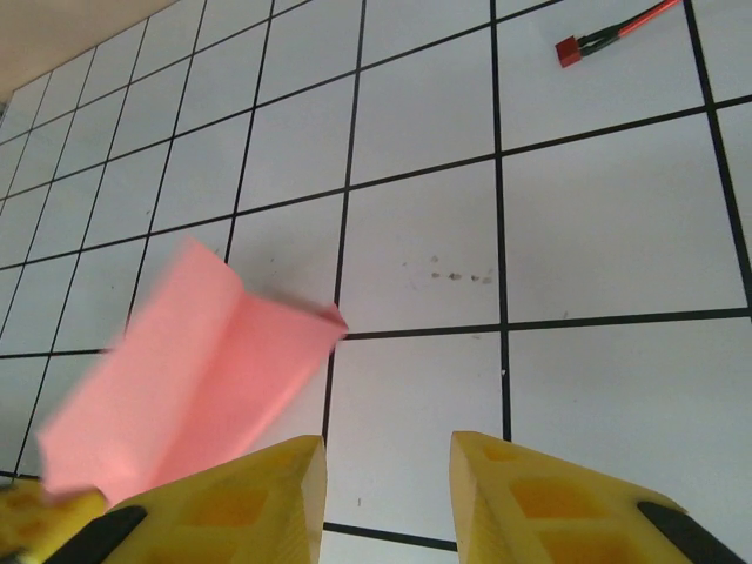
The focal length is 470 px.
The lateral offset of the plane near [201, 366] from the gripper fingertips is 9.7 cm left.
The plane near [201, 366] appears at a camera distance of 25.2 cm.
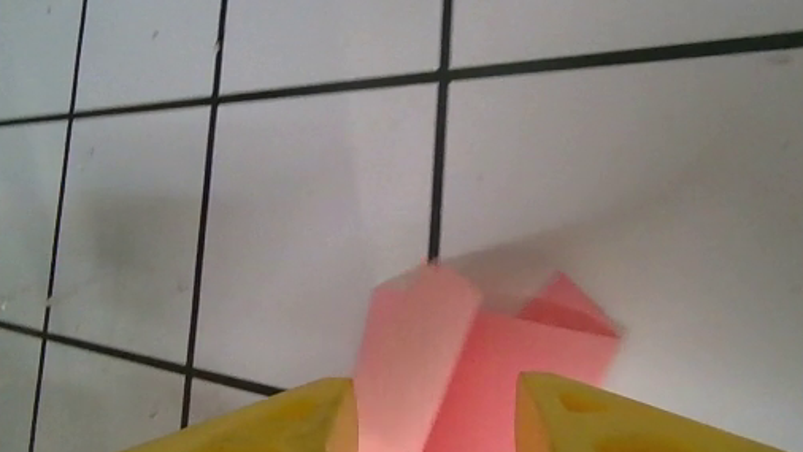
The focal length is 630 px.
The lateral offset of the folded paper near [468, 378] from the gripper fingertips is 1.1 cm right.
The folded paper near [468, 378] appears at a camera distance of 16.8 cm.
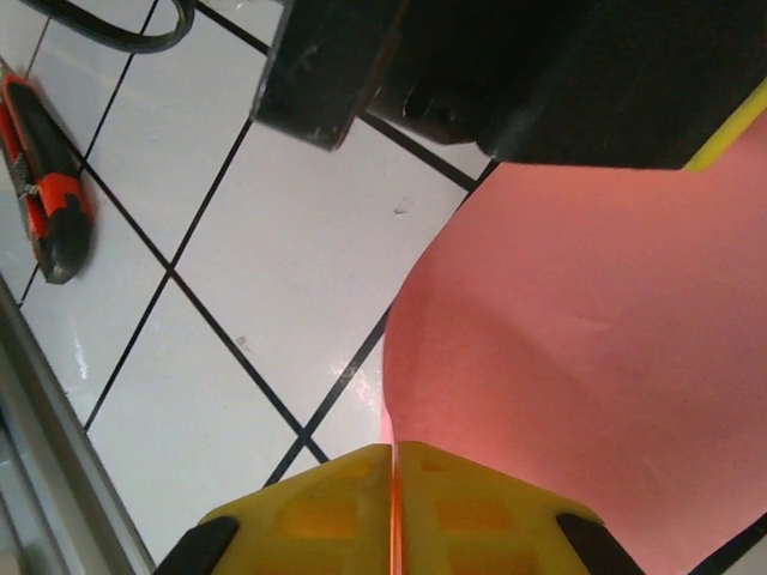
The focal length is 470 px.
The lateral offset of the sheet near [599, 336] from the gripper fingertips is 5.2 cm right.
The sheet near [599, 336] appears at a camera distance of 11.9 cm.
